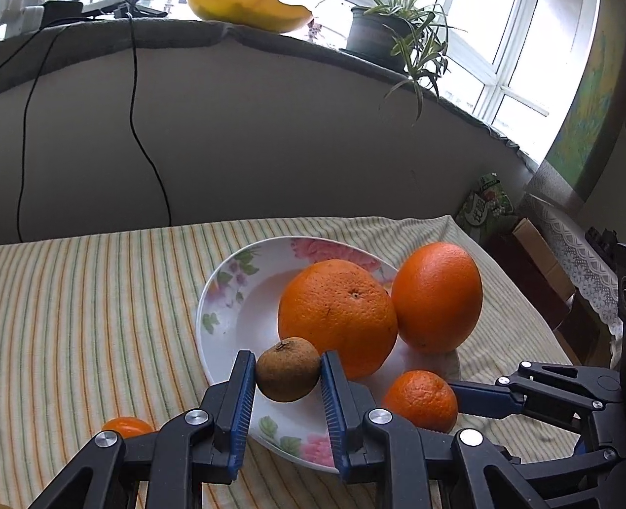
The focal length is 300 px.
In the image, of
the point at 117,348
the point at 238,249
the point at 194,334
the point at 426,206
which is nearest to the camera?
the point at 117,348

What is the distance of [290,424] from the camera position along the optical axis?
136 millimetres

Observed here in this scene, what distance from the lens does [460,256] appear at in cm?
18.0

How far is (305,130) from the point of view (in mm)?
446

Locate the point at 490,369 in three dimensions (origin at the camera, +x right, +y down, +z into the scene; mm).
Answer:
(171, 103, 238)

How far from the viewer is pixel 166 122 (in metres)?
0.336

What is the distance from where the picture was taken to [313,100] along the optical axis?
0.418 m

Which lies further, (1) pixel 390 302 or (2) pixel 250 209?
(2) pixel 250 209

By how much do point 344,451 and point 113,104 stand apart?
40.5 centimetres

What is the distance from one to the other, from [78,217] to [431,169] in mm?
698

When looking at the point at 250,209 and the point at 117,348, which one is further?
the point at 250,209

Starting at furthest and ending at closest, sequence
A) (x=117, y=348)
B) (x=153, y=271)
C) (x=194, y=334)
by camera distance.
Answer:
(x=153, y=271) → (x=194, y=334) → (x=117, y=348)

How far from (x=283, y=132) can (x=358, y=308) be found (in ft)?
1.169

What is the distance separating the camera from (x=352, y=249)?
254 millimetres

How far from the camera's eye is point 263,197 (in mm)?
496

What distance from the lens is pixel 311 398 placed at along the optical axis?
16.6 cm

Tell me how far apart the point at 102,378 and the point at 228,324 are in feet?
0.280

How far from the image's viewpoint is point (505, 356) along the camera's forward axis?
0.258 metres

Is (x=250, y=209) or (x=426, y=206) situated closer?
(x=250, y=209)

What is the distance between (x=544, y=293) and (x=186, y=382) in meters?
0.854

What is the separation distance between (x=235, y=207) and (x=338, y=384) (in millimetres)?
428

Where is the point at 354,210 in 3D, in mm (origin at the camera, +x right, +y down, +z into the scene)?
(87, -91, 623)

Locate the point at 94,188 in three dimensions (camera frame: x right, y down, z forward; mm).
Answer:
(-296, -99, 332)
